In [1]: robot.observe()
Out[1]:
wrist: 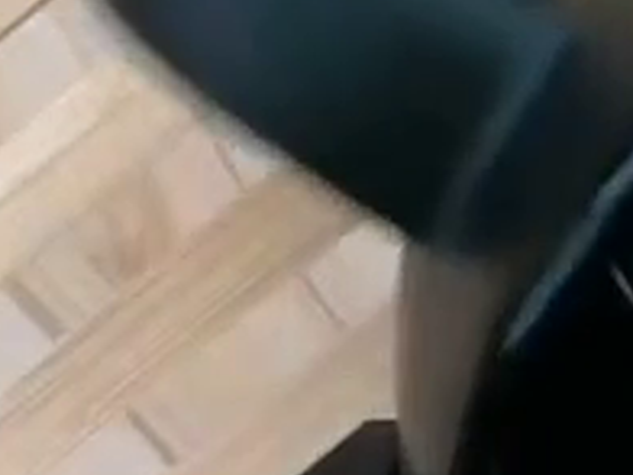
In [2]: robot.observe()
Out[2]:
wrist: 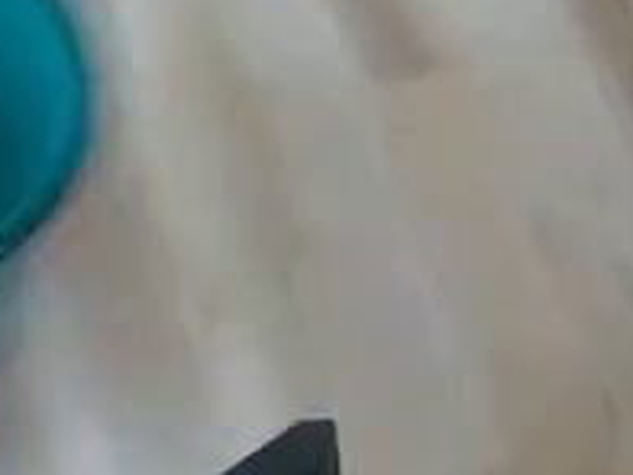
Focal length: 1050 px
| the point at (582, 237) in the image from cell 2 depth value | 0.39m. |
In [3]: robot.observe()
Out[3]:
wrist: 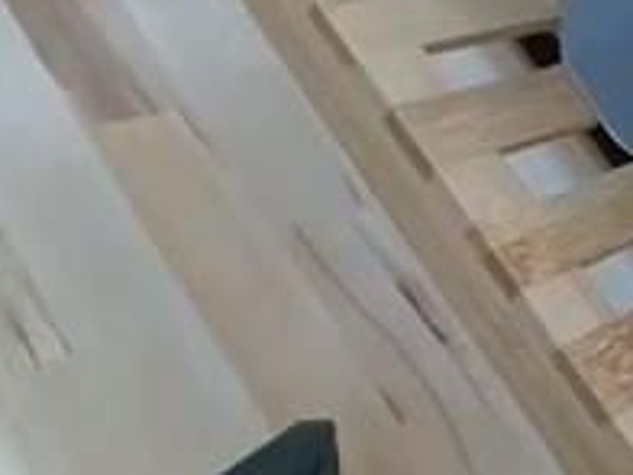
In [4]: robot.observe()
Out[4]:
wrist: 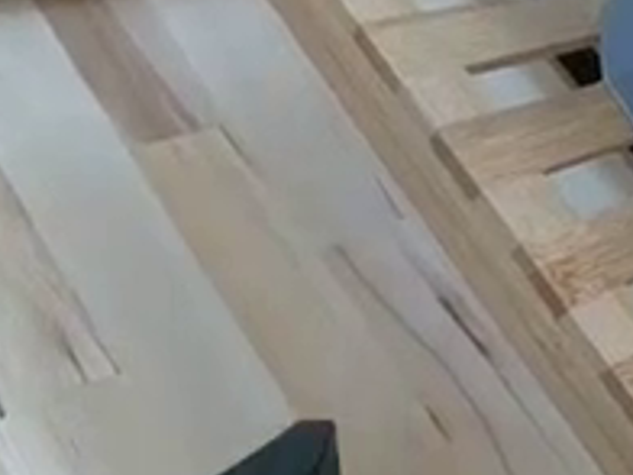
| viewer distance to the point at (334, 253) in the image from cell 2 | 0.36m. |
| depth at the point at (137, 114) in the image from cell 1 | 0.16m. |
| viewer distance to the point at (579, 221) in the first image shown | 0.06m. |
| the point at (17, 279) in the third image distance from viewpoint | 0.35m. |
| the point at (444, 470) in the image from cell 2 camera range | 0.33m. |
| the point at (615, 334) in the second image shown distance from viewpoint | 0.38m. |
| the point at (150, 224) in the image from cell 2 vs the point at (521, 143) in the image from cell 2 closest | The point at (150, 224) in the image from cell 2. |
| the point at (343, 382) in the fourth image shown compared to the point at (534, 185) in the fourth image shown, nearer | The point at (534, 185) in the fourth image shown. |
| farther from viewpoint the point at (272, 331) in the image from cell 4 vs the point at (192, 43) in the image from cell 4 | The point at (192, 43) in the image from cell 4. |
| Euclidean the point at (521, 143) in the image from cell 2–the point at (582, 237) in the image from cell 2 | 0.04m. |
